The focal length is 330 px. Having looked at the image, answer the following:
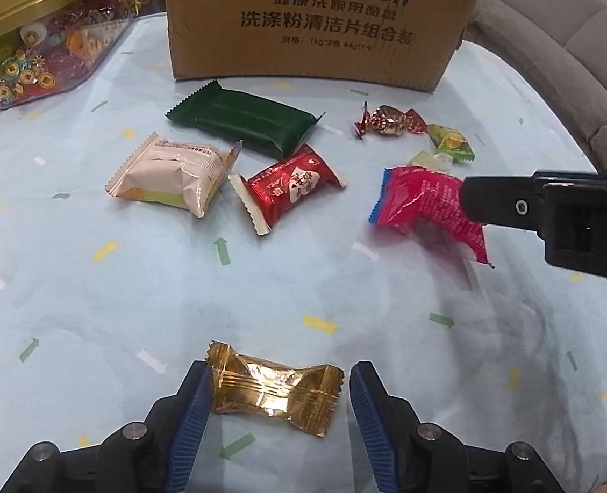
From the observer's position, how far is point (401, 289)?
0.528 ft

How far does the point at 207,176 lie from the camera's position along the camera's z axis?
0.493 ft

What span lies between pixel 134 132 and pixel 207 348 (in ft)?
0.509

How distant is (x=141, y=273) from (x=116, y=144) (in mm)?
103

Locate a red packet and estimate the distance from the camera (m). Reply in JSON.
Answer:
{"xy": [291, 183], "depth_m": 0.162}

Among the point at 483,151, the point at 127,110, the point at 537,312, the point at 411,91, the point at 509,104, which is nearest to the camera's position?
the point at 537,312

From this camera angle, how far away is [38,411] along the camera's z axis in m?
0.100

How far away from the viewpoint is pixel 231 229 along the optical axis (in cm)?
16.4

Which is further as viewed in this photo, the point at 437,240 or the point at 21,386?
the point at 437,240

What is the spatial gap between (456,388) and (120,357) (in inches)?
6.19

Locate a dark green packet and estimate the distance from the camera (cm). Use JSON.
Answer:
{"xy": [243, 118], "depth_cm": 19.8}

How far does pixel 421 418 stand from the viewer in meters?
0.128

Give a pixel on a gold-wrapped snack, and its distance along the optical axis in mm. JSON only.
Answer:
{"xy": [275, 393], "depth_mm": 121}

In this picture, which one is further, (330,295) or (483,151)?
(483,151)

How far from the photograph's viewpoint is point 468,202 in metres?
0.125

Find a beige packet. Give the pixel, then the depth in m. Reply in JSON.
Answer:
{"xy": [173, 175], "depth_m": 0.148}

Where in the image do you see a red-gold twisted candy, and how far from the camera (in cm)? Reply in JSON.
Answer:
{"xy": [387, 121], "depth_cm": 21.2}

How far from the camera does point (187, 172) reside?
0.148 metres

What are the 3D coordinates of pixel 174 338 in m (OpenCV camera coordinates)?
(-0.056, 0.039, 0.131)

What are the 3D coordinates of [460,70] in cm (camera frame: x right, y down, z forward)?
(19.2, -21.9, 33.0)

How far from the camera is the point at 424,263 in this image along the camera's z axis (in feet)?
0.562

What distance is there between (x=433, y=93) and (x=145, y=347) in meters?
0.312

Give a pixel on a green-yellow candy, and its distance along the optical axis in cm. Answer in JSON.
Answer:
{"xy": [449, 143], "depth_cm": 21.7}
